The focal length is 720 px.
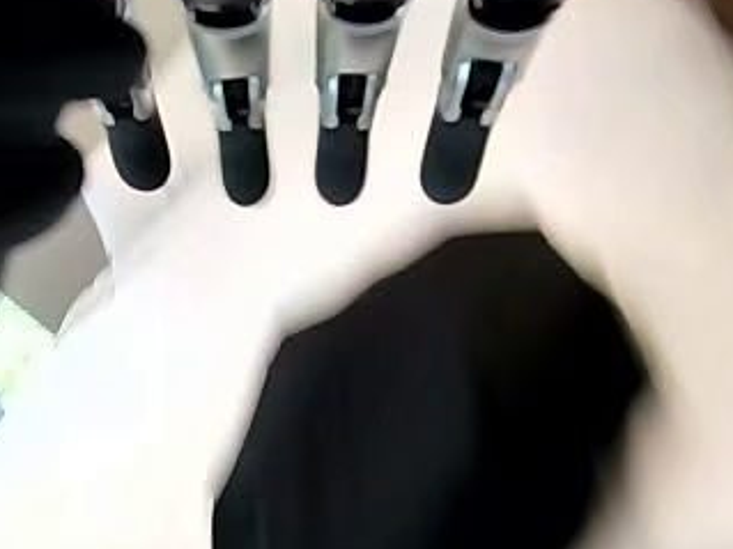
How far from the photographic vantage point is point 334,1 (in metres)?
0.14

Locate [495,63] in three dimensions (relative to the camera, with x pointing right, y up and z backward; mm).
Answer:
(23, 39, -141)

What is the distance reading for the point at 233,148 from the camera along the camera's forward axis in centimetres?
18.1

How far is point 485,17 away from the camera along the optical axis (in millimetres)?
129

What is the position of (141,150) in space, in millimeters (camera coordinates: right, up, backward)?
(-53, 30, -167)

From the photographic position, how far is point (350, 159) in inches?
7.51

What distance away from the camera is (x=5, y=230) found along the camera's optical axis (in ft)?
0.20

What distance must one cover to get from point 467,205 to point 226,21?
212mm

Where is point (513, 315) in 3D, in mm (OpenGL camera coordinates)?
(48, -14, -259)

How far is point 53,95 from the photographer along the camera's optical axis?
0.06 m

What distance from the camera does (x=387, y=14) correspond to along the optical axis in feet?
0.49

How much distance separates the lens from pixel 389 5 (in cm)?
14.5

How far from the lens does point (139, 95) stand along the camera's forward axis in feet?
0.50
